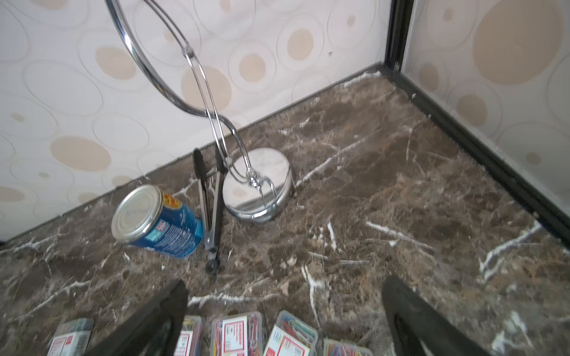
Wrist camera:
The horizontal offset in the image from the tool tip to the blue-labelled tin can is 0.187 meters to the left.
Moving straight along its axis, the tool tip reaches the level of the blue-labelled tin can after 0.161 meters.
